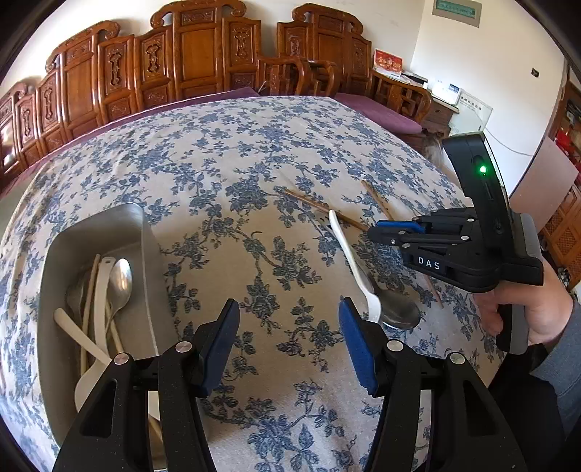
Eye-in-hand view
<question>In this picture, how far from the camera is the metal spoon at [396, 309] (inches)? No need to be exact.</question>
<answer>It's 7 inches away.</answer>
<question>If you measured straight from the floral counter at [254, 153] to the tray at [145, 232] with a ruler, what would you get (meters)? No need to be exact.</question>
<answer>They're about 0.23 meters apart.</answer>
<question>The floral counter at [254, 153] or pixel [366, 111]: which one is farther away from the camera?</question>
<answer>Probably pixel [366, 111].</answer>
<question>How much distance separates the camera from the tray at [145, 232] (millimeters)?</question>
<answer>Close to 153 millimeters.</answer>
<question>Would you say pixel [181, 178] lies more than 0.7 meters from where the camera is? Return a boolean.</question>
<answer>False</answer>
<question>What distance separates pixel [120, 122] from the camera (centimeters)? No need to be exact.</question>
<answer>73 centimeters or so.</answer>
